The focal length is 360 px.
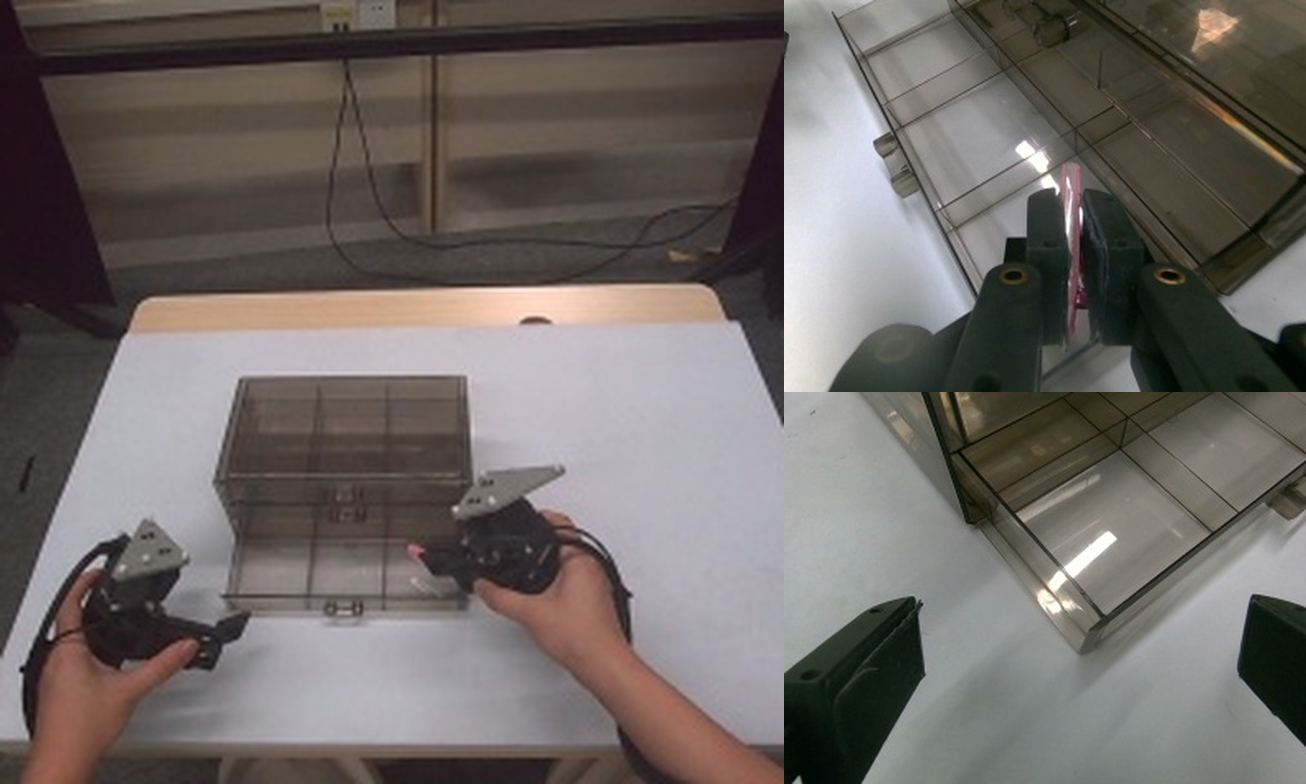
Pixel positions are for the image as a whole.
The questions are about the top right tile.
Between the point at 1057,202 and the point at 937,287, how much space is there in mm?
77

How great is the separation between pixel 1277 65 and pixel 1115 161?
10.0cm

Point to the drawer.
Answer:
(977, 123)

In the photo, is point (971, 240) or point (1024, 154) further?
point (1024, 154)

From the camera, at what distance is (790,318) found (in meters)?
0.144

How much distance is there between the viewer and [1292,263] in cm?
13.4

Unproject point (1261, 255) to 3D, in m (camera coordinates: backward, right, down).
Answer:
(-0.136, 0.082, 0.022)

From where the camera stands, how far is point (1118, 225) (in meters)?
0.082

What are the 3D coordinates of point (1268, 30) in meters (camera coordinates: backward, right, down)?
(-0.194, 0.121, -0.089)

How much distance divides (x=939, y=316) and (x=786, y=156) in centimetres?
13.2

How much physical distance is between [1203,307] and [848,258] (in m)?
0.147

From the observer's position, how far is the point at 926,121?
0.192 m

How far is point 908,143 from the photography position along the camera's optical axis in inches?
7.29

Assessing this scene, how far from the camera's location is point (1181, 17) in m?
0.209

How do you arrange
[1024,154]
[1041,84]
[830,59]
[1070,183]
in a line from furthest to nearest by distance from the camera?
[830,59], [1041,84], [1024,154], [1070,183]

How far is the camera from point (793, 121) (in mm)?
204

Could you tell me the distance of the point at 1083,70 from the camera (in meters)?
0.196
